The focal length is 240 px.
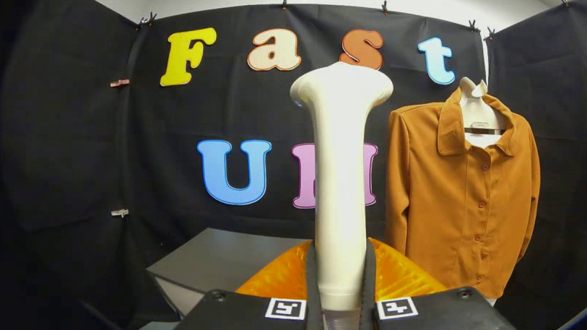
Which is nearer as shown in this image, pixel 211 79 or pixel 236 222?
pixel 211 79

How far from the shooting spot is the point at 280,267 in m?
0.11

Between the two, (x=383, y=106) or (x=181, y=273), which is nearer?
(x=181, y=273)

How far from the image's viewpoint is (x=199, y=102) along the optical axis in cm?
92.0

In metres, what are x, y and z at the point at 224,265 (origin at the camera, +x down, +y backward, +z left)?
(0.265, -0.486, 0.170)

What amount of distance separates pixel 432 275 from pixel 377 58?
98.2 centimetres

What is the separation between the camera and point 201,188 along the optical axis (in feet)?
3.19

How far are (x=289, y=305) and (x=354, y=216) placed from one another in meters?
0.07

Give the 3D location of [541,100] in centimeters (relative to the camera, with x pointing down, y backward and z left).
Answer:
(-28.4, -54.2, -104.0)

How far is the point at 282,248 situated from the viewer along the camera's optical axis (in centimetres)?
58.5

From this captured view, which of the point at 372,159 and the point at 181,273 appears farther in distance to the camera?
the point at 372,159

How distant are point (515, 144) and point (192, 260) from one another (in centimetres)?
82.2

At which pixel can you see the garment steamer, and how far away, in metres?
(340, 172), 0.129 metres

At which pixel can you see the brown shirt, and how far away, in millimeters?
(462, 193), 409 millimeters

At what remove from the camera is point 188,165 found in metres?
0.96

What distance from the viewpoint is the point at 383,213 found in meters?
0.95

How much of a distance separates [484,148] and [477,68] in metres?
0.94

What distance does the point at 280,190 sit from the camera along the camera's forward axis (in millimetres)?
972

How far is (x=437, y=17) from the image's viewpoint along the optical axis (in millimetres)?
868
